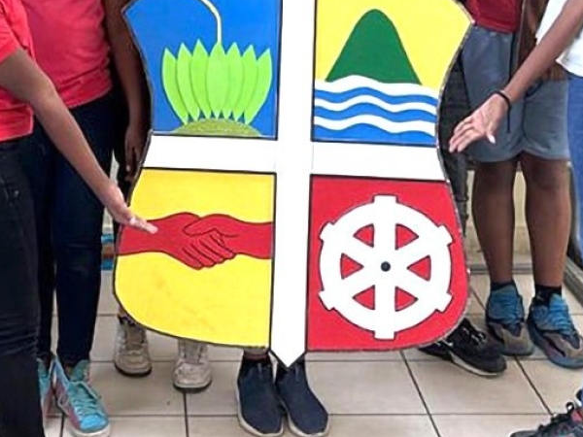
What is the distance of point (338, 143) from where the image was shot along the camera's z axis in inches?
97.8

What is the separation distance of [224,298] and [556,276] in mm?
1023

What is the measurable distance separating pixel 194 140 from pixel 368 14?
43cm

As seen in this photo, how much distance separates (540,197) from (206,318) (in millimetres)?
1015

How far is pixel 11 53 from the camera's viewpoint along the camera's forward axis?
204 centimetres

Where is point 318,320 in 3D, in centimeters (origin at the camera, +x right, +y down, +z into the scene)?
(5, 20, 253)

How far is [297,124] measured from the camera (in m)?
2.48

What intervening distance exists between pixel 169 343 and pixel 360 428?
2.10 ft

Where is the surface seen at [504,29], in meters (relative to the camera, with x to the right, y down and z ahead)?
(0.50, -0.44, 2.93)

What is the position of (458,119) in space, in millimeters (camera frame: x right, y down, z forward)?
(403, -239, 3036)

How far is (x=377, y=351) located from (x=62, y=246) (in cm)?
70

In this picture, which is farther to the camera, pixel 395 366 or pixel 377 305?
pixel 395 366

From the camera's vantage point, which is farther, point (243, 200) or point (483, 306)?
point (483, 306)

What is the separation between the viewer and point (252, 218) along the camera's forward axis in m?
2.51

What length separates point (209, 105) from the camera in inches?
97.4

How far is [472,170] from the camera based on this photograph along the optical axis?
10.8 feet

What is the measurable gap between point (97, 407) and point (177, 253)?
420 millimetres

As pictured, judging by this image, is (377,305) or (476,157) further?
(476,157)

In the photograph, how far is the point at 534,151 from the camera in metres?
3.04

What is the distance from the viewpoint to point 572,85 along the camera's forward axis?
2510 millimetres

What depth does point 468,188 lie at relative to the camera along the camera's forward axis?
356 cm
